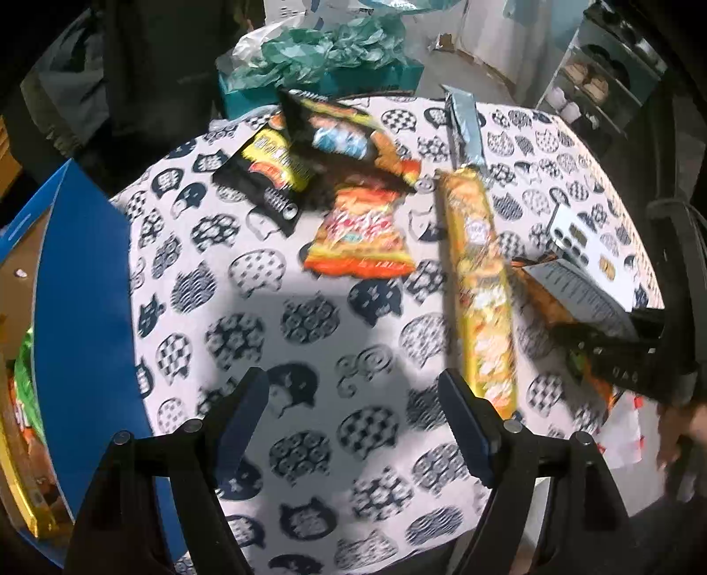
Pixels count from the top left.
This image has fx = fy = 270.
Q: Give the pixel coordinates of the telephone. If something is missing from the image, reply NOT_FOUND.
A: NOT_FOUND
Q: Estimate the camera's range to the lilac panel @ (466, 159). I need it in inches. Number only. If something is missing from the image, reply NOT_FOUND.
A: NOT_FOUND
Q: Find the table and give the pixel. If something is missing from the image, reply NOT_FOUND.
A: (335, 336)
